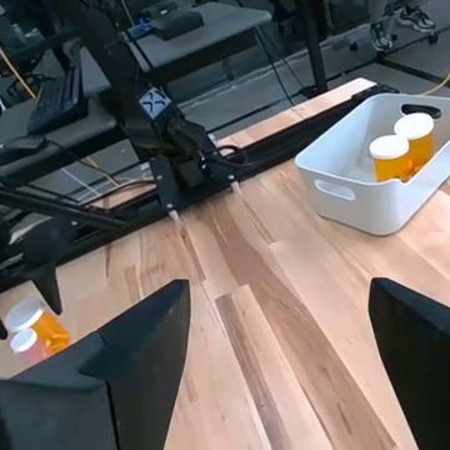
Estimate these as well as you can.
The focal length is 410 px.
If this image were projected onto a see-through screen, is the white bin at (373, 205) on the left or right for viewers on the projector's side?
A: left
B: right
B
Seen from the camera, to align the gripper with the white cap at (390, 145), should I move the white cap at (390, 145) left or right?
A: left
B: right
A
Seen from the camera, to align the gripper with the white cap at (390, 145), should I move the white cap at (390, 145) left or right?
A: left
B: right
A
